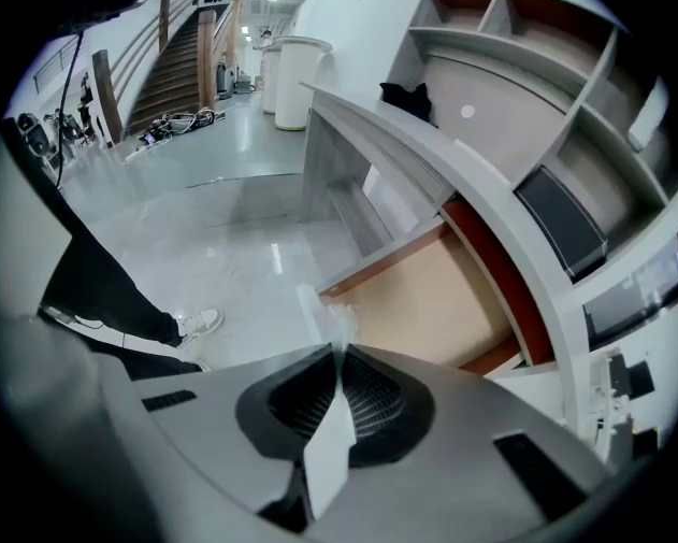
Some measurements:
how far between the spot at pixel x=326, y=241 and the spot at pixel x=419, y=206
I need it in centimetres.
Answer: 76.0 centimetres.
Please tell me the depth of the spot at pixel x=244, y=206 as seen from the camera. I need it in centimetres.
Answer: 77.3 centimetres.
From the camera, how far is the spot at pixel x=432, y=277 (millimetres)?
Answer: 211 millimetres.
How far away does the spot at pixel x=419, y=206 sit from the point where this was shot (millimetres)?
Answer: 193 millimetres.
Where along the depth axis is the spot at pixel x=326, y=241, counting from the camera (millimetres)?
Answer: 926 millimetres.
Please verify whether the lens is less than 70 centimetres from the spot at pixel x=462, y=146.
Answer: Yes.
